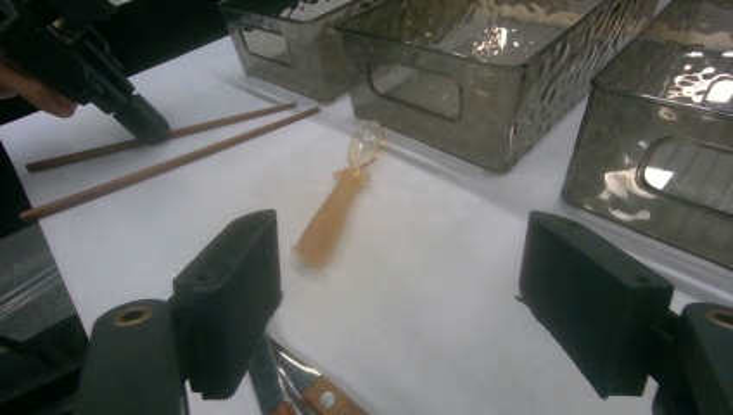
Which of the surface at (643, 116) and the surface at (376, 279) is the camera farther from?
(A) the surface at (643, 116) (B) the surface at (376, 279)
(B) the surface at (376, 279)
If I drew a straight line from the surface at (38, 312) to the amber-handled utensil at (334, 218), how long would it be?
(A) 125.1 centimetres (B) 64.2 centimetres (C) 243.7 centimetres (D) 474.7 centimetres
(A) 125.1 centimetres
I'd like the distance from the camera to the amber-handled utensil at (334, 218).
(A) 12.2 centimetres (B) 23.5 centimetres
(B) 23.5 centimetres
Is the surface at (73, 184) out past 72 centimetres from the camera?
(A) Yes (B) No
(B) No
